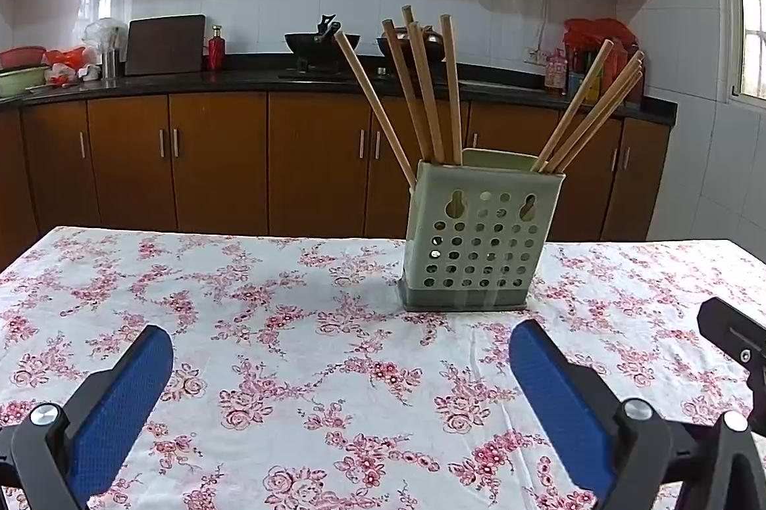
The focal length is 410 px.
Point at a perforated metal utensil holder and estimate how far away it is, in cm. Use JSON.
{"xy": [480, 217], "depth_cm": 32.7}
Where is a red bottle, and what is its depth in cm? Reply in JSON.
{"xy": [216, 45], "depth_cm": 174.4}
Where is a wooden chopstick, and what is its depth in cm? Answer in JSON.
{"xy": [395, 146], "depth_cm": 31.1}
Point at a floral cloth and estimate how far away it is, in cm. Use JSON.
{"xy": [341, 457], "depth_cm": 21.1}
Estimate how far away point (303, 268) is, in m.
0.421
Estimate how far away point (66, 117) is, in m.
1.341
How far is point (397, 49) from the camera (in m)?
0.254
